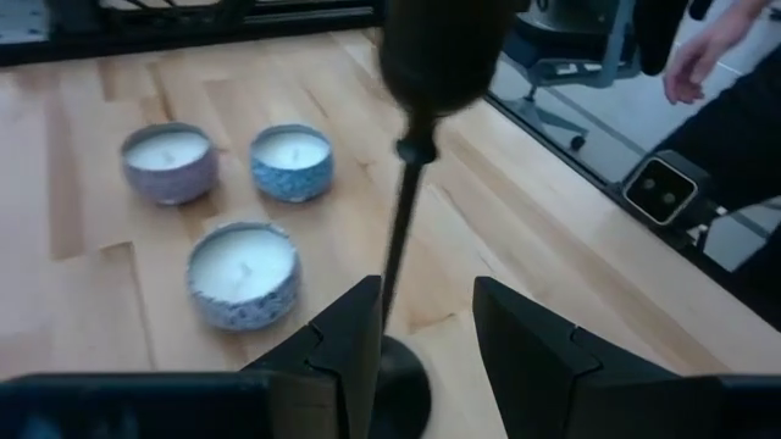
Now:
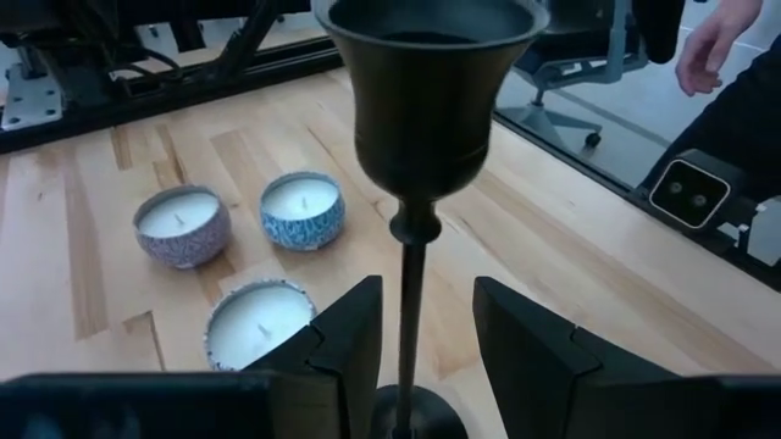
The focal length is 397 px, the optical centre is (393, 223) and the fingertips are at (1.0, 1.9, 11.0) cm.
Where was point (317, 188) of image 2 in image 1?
[309, 142]
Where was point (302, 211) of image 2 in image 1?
[291, 162]
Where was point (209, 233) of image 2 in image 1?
[196, 172]
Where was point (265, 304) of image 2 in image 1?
[248, 243]
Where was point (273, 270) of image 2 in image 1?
[258, 215]
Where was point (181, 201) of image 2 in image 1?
[170, 138]
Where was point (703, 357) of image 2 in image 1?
[656, 343]
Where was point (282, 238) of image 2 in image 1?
[270, 185]
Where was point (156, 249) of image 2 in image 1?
[141, 181]
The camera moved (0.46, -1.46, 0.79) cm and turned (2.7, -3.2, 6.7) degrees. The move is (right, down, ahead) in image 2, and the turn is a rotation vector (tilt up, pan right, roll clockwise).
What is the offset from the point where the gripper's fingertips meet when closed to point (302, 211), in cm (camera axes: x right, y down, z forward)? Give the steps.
Same point in image 1: (291, 162)
Lens distortion: small
With the camera's turn undone = (291, 162) rotated by (-2.7, 3.2, -6.7) degrees = (310, 192)
Disparity in y = 192 − 211 = -19 px
Pixels from centre = 192 − 223 = -31 px
Depth = (focal length × move down − pixels from centre × move ahead) / disparity = (397 × (-1.46) − (-31) × 0.79) / (-19) = (-579.62 − (-24.49)) / (-19) = -555.13 / (-19) = 29.2 cm
Right of the camera = (x − centre x) × depth / focal length = (302 − 393) × 29.2 / 397 = -6.7 cm
Down from the camera = (y − centre y) × depth / focal length = (211 − 223) × 29.2 / 397 = -0.9 cm
Offset = (right, down, depth) − fingertips = (-6.7, -0.9, 29.2) − (1.0, 1.9, 11.0) = (-7.7, -2.8, 18.2) cm
Is that point where the fingertips would close? no
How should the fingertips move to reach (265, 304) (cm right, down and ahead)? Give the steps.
Same point in image 1: (248, 243)
Lens distortion: small
With the camera's turn undone = (248, 243) rotated by (-2.7, 3.2, -6.7) degrees = (276, 277)
Disparity in y = 277 − 304 = -27 px
Pixels from centre = 277 − 223 = 54 px
Depth = (focal length × move down − pixels from centre × move ahead) / disparity = (397 × (-1.46) − 54 × 0.79) / (-27) = (-579.62 − 42.66) / (-27) = -622.28 / (-27) = 23.0 cm
Right of the camera = (x − centre x) × depth / focal length = (265 − 393) × 23.0 / 397 = -7.4 cm
Down from the camera = (y − centre y) × depth / focal length = (304 − 223) × 23.0 / 397 = 4.7 cm
Offset = (right, down, depth) − fingertips = (-7.4, 4.7, 23.0) − (1.0, 1.9, 11.0) = (-8.4, 2.8, 12.0) cm
Is that point where the fingertips would close? no
